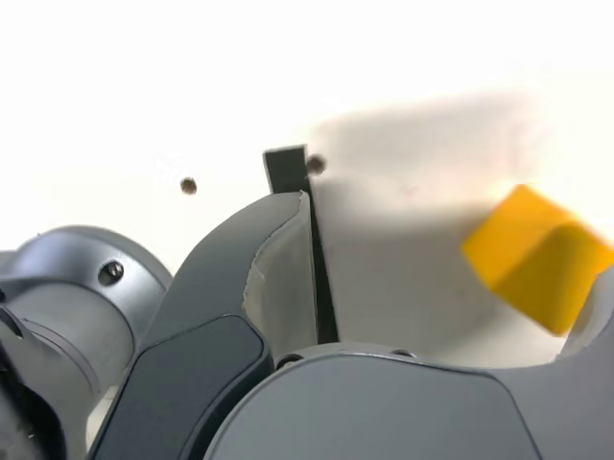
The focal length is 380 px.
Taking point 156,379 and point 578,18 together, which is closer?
point 156,379

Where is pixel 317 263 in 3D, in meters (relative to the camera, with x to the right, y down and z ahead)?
(0.007, 0.017, 0.195)

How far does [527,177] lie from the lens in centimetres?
16.6

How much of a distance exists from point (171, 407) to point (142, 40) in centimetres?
15.7

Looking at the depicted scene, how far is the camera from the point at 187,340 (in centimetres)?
7.2

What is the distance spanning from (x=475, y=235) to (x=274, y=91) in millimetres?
114

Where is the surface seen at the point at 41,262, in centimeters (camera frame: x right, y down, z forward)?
(-13.4, 1.6, 19.0)

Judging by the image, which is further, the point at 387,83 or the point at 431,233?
the point at 431,233

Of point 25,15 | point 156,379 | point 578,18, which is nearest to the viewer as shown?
point 156,379

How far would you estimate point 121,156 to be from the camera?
0.183 metres

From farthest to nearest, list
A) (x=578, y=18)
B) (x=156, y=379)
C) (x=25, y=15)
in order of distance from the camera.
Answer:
1. (x=25, y=15)
2. (x=578, y=18)
3. (x=156, y=379)

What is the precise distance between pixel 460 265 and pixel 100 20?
7.85 inches

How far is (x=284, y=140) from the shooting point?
0.171 metres

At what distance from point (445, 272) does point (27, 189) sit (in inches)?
8.72

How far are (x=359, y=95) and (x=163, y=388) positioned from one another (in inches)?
5.40

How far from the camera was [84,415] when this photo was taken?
0.541ft

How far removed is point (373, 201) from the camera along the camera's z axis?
178mm

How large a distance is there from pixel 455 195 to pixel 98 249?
17.9 cm

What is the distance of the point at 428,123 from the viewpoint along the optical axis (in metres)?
0.162

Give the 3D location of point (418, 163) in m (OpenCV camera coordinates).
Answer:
(0.052, -0.030, 0.169)

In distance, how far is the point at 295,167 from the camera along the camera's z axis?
0.176 meters

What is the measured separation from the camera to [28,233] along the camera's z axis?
0.676 feet

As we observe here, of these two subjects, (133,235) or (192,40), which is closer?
(192,40)
